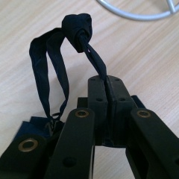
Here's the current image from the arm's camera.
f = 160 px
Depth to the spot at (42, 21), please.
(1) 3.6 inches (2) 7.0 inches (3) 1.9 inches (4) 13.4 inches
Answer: (2) 7.0 inches
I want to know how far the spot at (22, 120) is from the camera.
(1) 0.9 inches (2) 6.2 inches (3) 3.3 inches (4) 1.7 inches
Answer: (2) 6.2 inches
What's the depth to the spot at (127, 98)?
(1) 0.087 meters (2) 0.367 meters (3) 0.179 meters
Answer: (1) 0.087 meters
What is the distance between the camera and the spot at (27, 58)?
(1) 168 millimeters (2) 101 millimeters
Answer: (1) 168 millimeters
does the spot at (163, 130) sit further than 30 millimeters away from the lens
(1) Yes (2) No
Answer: (1) Yes
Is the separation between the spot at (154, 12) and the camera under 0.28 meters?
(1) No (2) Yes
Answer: (2) Yes
